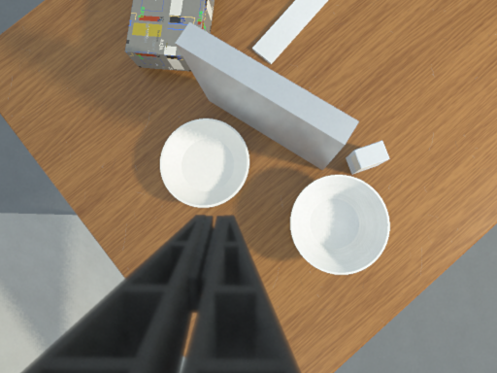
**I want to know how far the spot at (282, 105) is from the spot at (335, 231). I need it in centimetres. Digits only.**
18.3

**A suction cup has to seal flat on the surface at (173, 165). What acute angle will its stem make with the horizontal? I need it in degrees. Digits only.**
49

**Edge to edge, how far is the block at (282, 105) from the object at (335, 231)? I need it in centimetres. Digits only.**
1.1

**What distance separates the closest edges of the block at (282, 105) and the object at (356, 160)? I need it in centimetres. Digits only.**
1.5

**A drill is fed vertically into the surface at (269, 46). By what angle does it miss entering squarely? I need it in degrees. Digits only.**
0

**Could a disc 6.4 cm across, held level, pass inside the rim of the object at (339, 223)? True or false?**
true

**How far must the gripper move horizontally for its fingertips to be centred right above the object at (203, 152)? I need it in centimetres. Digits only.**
8.9

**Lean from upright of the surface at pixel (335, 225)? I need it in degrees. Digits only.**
90

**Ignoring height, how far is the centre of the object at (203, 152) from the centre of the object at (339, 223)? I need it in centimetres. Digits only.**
15.4

